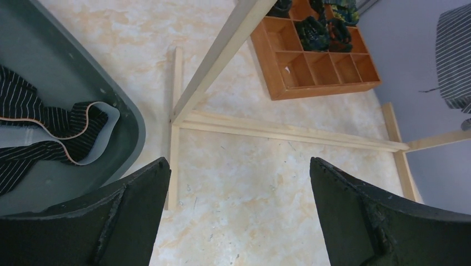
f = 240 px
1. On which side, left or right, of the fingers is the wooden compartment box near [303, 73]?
right
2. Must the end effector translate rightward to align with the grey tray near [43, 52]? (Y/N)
N
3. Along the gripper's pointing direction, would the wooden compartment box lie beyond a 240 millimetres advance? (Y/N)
Y
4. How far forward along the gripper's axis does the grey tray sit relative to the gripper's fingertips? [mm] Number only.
218
